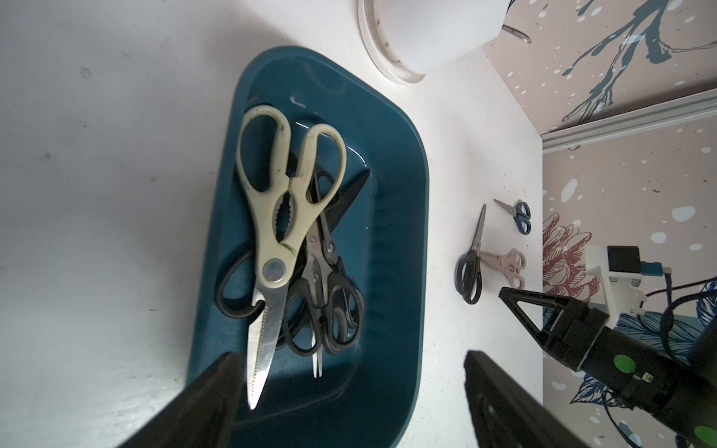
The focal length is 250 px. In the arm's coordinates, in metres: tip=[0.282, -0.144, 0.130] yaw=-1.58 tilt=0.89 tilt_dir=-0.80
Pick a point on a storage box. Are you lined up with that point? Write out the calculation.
Storage box: pixel (388, 233)
Going straight down, the gripper lands at: (256, 311)
Gap right in the image ≈ 0.119 m
Gap up in the image ≈ 0.054 m
Image right, in the arm's axes = (cos(yaw), sin(yaw)) = (cos(-1.58), sin(-1.58)) = (-0.009, -1.000)
Image up, in the arm's axes = (-sin(yaw), cos(yaw)) = (1.000, -0.009)
Move = gap right · image right + gap up · image up = 0.119 · (-0.009, -1.000) + 0.054 · (1.000, -0.009) = (0.053, -0.119) m
New position = tip + move = (0.282, -0.144) + (0.053, -0.119) = (0.335, -0.263) m
Distance to move = √(0.053² + (-0.119)²) = 0.130 m
Lined up (within 0.02 m)? 0.130 ≥ 0.02, so no
